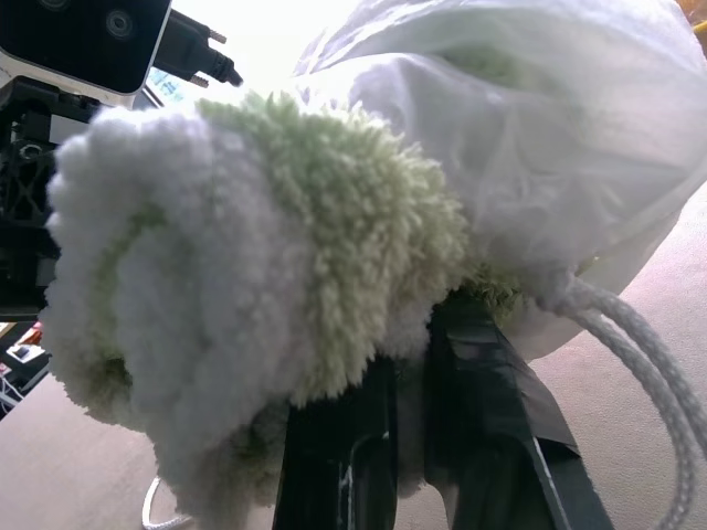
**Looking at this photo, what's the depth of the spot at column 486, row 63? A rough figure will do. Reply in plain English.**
The depth of the spot at column 486, row 63 is 91 millimetres.

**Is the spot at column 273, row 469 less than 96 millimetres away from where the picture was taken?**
Yes

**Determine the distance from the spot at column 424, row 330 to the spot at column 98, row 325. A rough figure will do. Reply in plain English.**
The spot at column 98, row 325 lies at a distance from the spot at column 424, row 330 of about 50 millimetres.

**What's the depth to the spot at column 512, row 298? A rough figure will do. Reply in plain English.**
The distance between the camera and the spot at column 512, row 298 comes out to 86 millimetres.

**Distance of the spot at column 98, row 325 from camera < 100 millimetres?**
Yes

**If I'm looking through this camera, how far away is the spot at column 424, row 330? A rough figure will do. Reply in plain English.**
The z-distance from the camera to the spot at column 424, row 330 is 67 millimetres.

